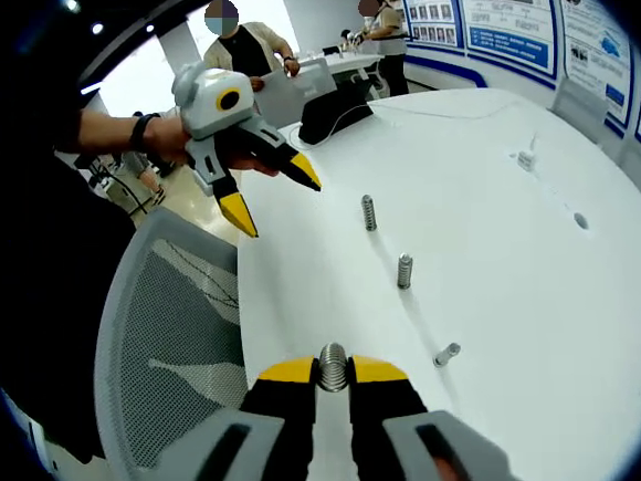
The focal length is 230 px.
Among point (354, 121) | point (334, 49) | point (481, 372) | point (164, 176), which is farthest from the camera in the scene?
point (164, 176)

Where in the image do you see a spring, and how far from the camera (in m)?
(332, 365), 0.104 m

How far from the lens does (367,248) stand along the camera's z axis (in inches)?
12.24

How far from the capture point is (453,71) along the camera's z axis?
1.993m

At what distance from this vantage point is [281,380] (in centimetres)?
7.8

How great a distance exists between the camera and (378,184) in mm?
391

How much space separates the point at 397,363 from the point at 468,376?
3.17 inches

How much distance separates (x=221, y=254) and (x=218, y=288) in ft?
0.184

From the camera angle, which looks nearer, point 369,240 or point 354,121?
point 369,240

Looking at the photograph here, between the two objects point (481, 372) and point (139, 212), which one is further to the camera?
point (139, 212)

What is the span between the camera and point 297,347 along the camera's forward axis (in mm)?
248

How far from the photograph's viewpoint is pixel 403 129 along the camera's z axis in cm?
50.1

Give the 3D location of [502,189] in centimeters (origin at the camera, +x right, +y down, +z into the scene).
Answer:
(31.5, -9.3, 30.9)

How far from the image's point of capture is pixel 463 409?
152 mm

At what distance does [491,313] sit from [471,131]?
0.466 m

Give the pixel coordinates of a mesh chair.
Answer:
[175,340]

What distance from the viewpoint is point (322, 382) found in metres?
0.096

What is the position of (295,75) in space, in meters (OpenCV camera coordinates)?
(-0.148, -0.898, 1.034)

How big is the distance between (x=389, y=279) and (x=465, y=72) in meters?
3.037
